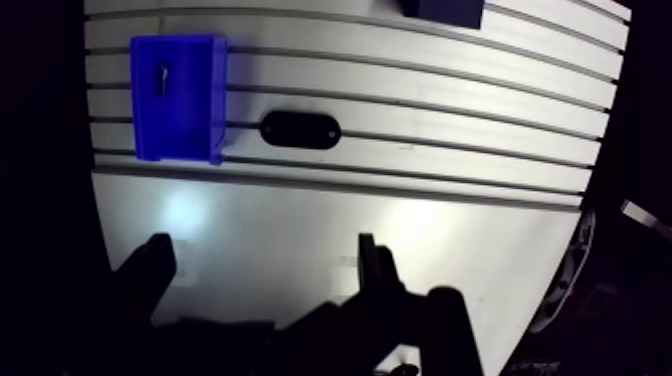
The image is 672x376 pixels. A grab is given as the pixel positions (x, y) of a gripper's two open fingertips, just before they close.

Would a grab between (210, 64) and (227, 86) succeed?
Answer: No

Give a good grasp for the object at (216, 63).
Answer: [[204, 93], [231, 94]]

